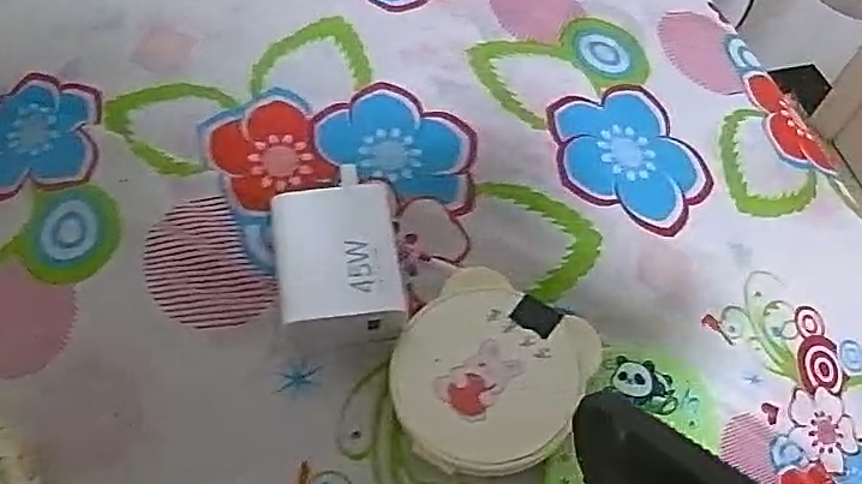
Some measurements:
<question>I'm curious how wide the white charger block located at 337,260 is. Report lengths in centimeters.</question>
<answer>Roughly 4.6 cm.</answer>
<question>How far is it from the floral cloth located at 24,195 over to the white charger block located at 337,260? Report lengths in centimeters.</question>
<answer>Roughly 15.7 cm.</answer>
